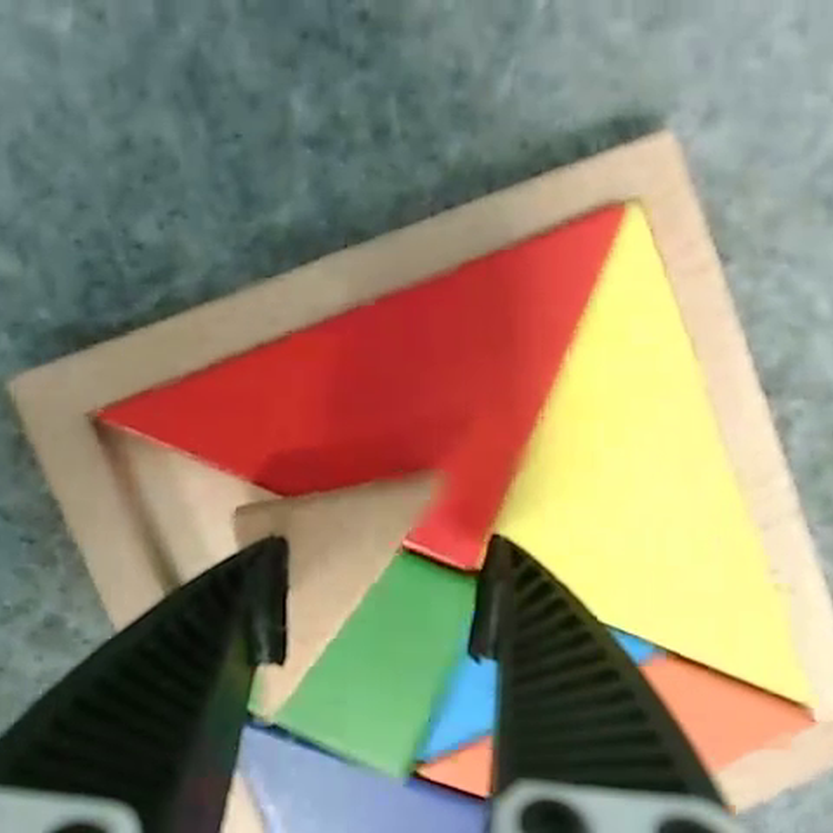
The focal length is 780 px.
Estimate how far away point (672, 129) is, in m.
0.144
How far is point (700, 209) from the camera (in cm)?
14.6
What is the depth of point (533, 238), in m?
0.133
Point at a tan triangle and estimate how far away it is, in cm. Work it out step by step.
Pixel: (344, 533)
Opposite edges: (236, 513), (358, 605)
Size in the image = √((358 - 236)² + (605 - 513)²) = 153 px
True size ≈ 2.6 cm
Distance from the camera = focal length · true size / size in the image = 780 · 2.6 / 153 = 13.3 cm
